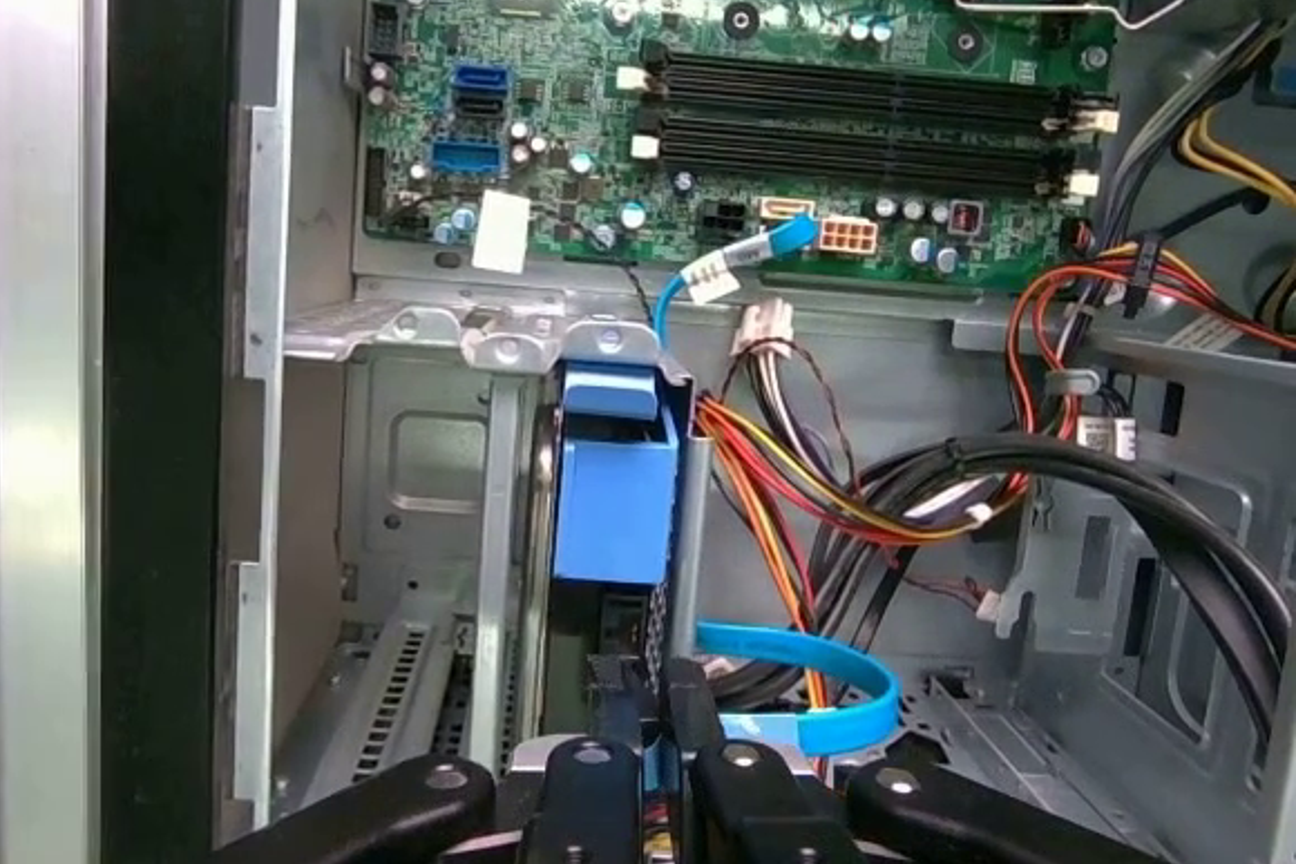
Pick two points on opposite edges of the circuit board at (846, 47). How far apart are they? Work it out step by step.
Actual size: about 24.3 cm
Edges: (369, 31), (1108, 56)
Size in the image = sqrt((1108 - 369)^2 + (56 - 31)^2) = 739 px
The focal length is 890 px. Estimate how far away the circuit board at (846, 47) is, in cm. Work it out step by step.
Depth = focal length * actual size / size in the image = 890 * 24.3 / 739 = 29.3 cm
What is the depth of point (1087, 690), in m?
0.285
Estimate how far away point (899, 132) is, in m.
0.293
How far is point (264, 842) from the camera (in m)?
0.093
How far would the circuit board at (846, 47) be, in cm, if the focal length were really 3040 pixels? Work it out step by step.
Depth = focal length * actual size / size in the image = 3040 * 24.3 / 739 = 100.0 cm
